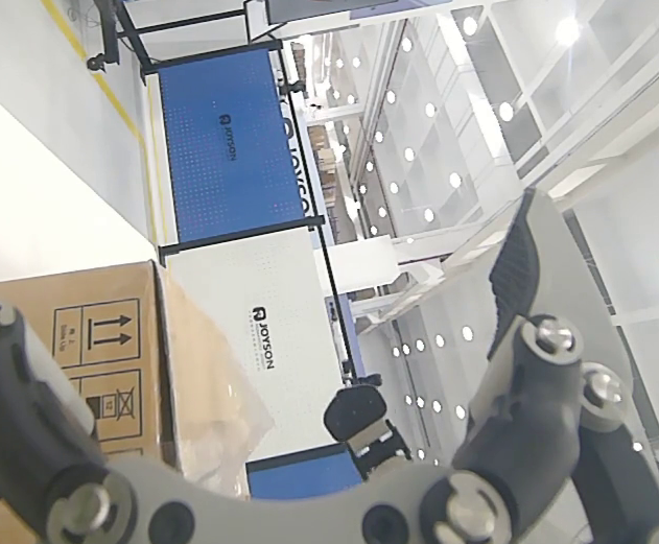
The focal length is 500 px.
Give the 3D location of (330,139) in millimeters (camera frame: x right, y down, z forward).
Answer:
(22, -1576, 5888)

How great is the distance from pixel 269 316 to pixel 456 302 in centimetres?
423.5

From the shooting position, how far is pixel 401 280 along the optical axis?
6509 mm

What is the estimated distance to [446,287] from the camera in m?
6.877

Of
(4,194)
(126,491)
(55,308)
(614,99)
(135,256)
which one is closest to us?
(126,491)

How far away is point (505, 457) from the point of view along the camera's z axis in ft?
0.243

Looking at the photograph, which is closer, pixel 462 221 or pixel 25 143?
pixel 25 143

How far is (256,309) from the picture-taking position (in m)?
3.227

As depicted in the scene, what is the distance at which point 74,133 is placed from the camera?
2.112m

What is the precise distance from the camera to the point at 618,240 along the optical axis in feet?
16.800

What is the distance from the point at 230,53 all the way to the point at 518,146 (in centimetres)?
335.1

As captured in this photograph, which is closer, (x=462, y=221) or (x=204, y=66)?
(x=204, y=66)

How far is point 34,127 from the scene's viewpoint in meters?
1.747

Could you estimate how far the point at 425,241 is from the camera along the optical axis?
6052mm

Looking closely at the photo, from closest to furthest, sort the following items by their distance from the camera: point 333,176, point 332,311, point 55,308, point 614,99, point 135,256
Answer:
1. point 55,308
2. point 135,256
3. point 332,311
4. point 614,99
5. point 333,176

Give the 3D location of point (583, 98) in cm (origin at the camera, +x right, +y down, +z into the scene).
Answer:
(235.6, -158.5, 458.1)

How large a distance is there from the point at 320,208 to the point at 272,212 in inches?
12.87

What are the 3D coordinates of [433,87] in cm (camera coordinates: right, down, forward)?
(126.4, -218.6, 581.7)

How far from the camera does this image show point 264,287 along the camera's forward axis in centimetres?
325.3

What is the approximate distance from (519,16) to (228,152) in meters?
3.383

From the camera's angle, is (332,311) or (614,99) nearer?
(332,311)

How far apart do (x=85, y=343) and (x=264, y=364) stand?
2968 millimetres

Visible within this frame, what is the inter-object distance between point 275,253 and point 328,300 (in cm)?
45.5
